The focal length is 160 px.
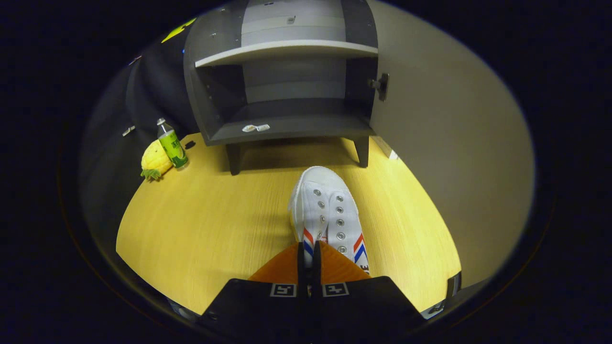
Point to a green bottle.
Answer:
(171, 144)

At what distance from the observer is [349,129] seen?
287 mm

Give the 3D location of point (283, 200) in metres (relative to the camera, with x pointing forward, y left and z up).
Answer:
(0.325, 0.055, -0.054)

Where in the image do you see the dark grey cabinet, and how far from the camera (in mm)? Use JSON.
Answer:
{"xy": [287, 129], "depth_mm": 286}

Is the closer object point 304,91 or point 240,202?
point 240,202

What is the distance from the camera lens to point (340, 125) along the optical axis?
0.986 ft

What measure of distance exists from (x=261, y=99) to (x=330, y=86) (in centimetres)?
26.0

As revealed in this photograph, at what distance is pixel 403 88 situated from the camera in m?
0.149

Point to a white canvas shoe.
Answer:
[325,205]

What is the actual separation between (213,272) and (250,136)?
31.4 cm

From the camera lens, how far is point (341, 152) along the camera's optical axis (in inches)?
17.29

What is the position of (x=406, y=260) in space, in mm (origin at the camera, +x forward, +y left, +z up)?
(214, -183, -178)

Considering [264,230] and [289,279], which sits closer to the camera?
[289,279]

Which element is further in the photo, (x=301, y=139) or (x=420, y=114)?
(x=301, y=139)

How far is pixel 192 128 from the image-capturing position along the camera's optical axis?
617mm

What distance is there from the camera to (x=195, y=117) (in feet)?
0.762

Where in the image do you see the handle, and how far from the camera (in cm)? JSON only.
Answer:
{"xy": [381, 86], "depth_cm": 20.0}

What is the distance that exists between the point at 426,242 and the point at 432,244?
2.2 centimetres

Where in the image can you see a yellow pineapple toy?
(154, 161)

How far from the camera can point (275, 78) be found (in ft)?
1.438

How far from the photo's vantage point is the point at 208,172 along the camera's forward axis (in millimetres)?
391

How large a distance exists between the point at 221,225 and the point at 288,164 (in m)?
0.237

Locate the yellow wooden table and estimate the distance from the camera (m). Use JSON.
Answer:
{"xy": [205, 224], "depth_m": 0.275}
